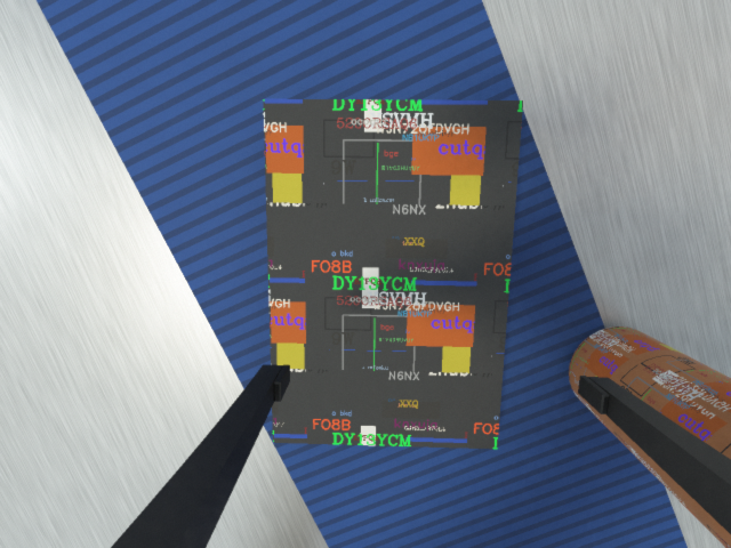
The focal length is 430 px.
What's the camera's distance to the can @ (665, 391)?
180 millimeters.
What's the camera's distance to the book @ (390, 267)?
221 millimeters.
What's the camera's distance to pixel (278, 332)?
229 millimeters.
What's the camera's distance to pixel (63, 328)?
261 millimeters.
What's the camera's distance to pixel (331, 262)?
222 millimeters.
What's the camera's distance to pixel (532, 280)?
247 millimeters.
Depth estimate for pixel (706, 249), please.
241 millimeters.
